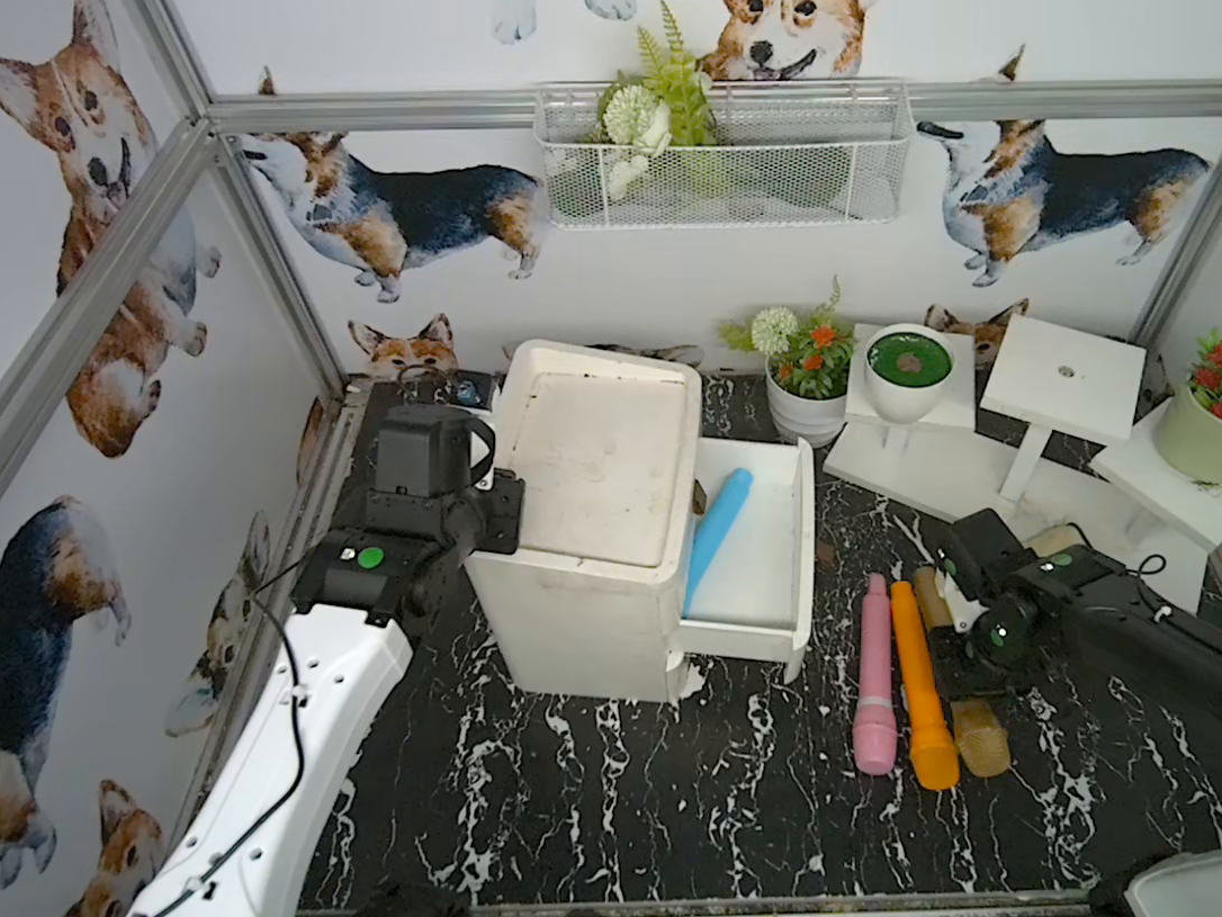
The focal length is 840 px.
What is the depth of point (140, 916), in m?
0.396
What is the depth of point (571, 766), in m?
0.877
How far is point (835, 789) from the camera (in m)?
0.862
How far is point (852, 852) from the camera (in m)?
0.825
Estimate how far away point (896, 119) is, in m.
0.935
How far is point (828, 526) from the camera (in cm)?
106.8
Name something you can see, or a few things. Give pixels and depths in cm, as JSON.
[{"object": "white cup green inside", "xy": [907, 368], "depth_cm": 92.5}, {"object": "green fern with white flower", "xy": [638, 126], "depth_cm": 83.5}, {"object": "green pot red flowers", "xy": [1212, 431], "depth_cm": 84.5}]
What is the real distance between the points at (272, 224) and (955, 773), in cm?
101.9
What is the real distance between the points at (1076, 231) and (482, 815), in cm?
100.4
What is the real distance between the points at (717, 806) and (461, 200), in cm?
76.6
